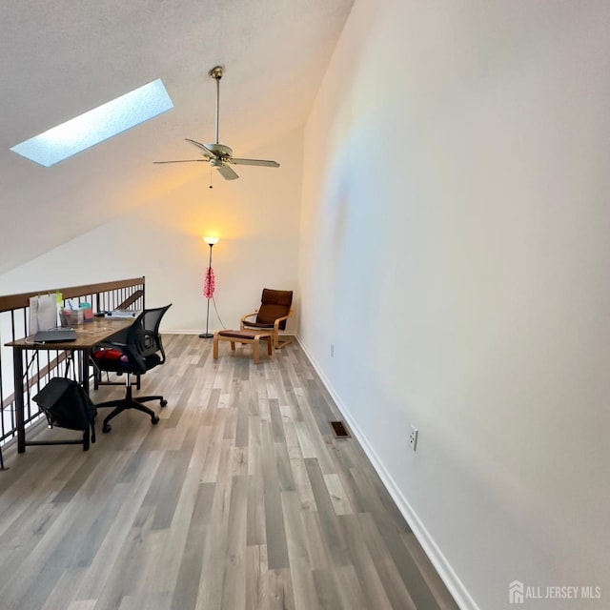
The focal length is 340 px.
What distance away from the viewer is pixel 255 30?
2770 millimetres

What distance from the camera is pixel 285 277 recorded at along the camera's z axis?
6227 millimetres

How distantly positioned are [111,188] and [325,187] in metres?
2.81

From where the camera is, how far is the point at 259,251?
611cm

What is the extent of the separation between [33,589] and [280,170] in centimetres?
579

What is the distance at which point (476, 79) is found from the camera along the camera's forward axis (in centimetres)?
139

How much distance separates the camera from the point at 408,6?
2010 mm

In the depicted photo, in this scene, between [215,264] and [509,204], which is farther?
[215,264]

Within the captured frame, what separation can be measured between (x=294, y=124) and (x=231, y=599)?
594 cm

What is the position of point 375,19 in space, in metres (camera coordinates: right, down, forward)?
(0.53, -2.15, 2.55)

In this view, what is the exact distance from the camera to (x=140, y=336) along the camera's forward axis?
2.73 meters

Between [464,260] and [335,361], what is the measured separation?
2224mm

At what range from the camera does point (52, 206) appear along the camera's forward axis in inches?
155

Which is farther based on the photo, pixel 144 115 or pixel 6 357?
pixel 6 357

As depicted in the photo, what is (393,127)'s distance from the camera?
220 centimetres

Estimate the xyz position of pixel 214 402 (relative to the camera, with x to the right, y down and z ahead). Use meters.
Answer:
(-0.86, 0.93, 3.23)

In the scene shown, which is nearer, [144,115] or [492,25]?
[492,25]

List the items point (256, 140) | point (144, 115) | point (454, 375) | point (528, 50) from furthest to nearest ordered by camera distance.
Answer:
point (256, 140), point (144, 115), point (454, 375), point (528, 50)

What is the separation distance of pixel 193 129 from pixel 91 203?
182 cm

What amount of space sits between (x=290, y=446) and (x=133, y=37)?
297cm

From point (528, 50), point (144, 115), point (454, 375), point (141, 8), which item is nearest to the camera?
point (528, 50)

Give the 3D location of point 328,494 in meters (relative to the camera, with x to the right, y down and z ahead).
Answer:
(0.14, 1.12, 2.01)

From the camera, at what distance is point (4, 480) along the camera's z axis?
1.98m
